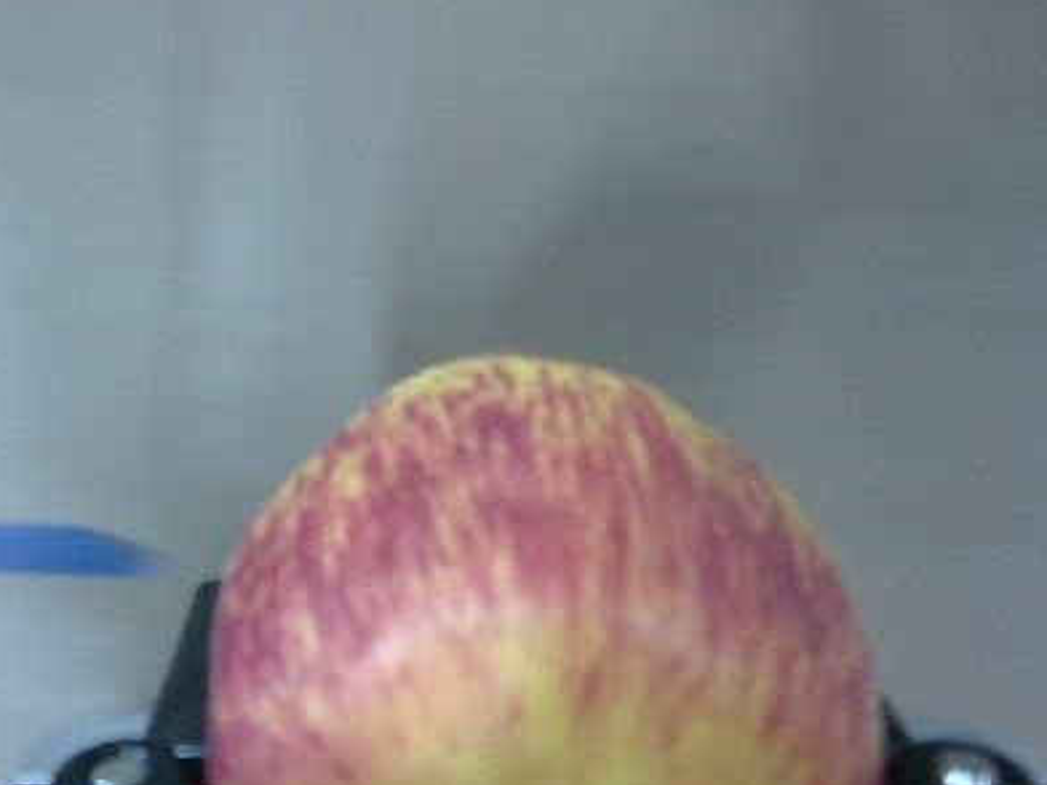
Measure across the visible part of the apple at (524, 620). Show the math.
Actual size ≈ 5.6 cm
Edges: (215, 620), (858, 620)
Size in the image = 858 - 215 = 643 px
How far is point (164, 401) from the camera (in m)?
0.217
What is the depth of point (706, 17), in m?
0.209
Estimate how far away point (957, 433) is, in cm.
21.3
